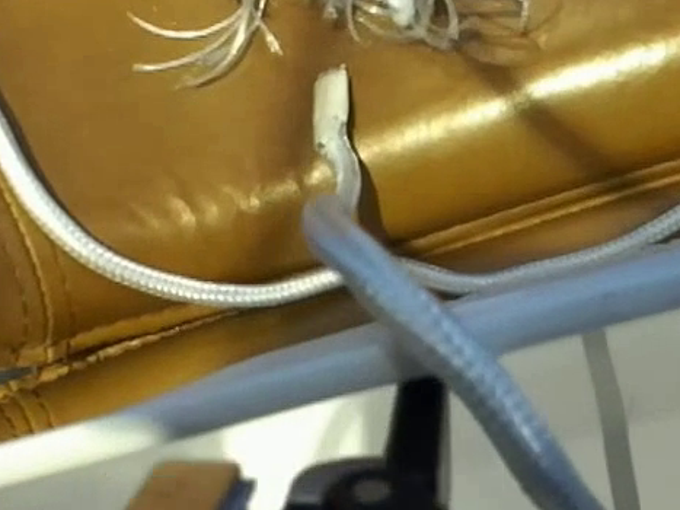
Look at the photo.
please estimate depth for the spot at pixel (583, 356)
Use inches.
11.4 inches
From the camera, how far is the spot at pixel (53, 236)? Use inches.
11.9 inches
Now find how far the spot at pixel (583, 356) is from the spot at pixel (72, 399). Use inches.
5.6 inches
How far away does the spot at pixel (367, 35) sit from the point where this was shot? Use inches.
11.9 inches
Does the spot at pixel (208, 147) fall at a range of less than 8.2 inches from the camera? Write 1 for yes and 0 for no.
0
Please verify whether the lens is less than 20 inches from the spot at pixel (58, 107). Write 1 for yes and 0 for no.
1
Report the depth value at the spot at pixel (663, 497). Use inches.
11.2 inches
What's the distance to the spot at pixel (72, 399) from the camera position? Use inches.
12.1 inches
